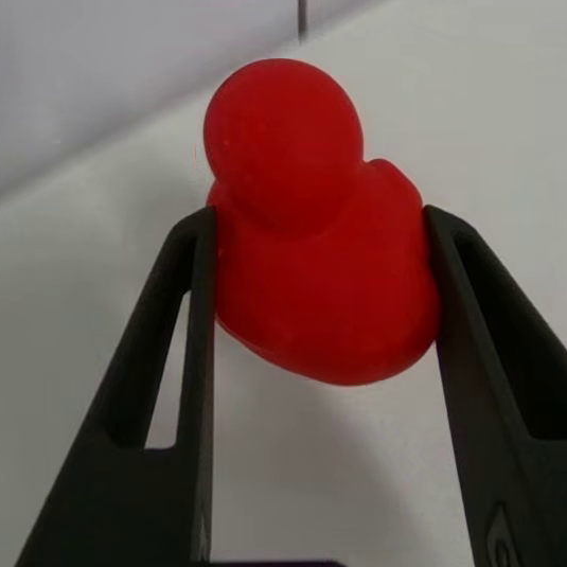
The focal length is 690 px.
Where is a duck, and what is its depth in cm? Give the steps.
Pixel: (320, 268)
Edge pixels: (217, 230), (424, 213)
Apparent size = √((424 - 217)² + (230 - 213)²) = 208 px
Actual size ≈ 3.7 cm
Depth = focal length · actual size / apparent size = 690 · 3.7 / 208 = 12.3 cm
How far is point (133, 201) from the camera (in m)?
0.224
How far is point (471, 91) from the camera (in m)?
0.243
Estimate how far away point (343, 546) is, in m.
0.166
